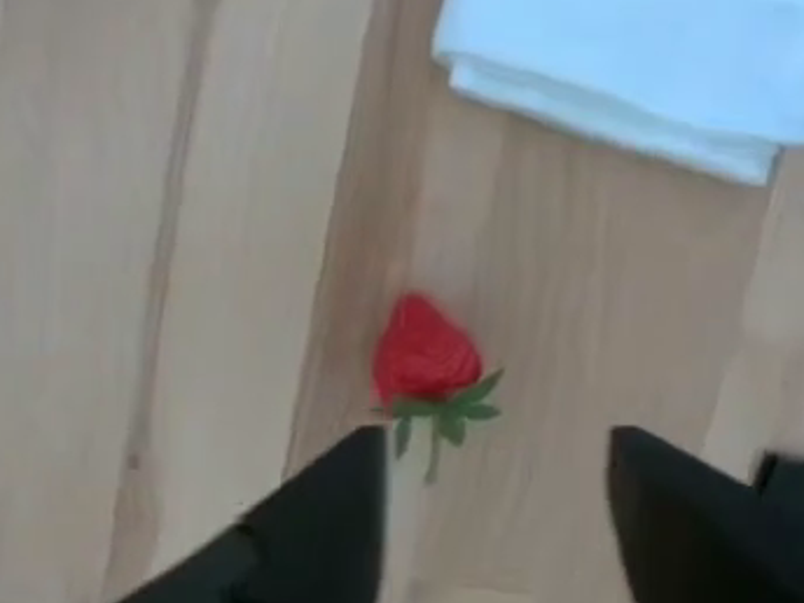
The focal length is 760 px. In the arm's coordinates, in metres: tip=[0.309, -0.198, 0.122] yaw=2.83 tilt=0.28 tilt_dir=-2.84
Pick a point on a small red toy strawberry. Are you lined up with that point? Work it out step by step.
Small red toy strawberry: at (433, 386)
Going straight down, the gripper lands at: (381, 331)
Error right in the picture ≈ 0.013 m
Error up in the picture ≈ -0.013 m
Picture right, in the arm's axes = (cos(yaw), sin(yaw)) = (cos(2.83), sin(2.83)) = (-0.952, 0.307)
Picture up, in the arm's axes = (-sin(yaw), cos(yaw)) = (-0.307, -0.952)
Move = error right × picture right + error up × picture up = 0.013 × (-0.952, 0.307) + (-0.013) × (-0.307, -0.952) = (-0.008, 0.016) m
New position = tip + move = (0.309, -0.198) + (-0.008, 0.016) = (0.301, -0.182) m
Distance to move = √((-0.008)² + 0.016²) = 0.018 m
Lined up (within 0.02 m)? 0.018 < 0.02, so yes
